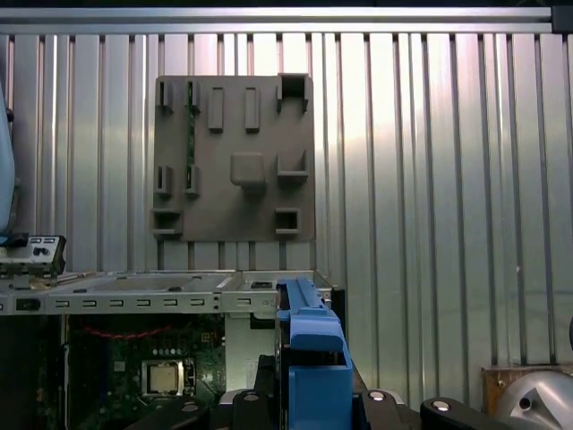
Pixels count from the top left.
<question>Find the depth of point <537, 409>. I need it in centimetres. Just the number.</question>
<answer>41.8</answer>
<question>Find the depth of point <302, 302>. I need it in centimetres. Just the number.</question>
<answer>14.2</answer>
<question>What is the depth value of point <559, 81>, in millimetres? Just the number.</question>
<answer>484</answer>
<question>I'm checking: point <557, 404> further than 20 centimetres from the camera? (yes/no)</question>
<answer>Yes</answer>
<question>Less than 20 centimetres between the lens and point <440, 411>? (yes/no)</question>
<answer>Yes</answer>
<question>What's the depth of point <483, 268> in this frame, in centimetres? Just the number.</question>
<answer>46.7</answer>
